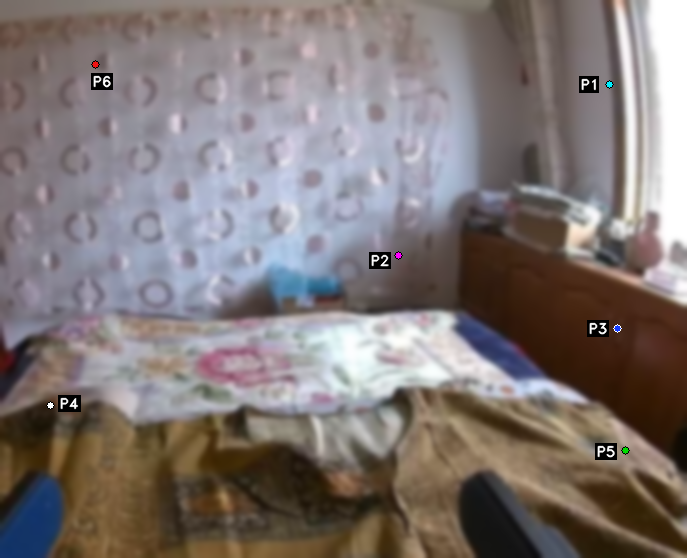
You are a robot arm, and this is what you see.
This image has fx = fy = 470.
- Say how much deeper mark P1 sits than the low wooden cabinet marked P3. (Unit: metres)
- about 0.34 m
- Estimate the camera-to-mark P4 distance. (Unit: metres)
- about 0.34 m
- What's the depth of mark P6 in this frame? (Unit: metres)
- about 1.71 m
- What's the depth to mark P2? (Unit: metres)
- about 2.31 m
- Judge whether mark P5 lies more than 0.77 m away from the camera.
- nope
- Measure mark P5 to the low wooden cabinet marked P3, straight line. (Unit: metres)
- about 1.26 m
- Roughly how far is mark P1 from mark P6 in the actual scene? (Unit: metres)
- about 2.25 m
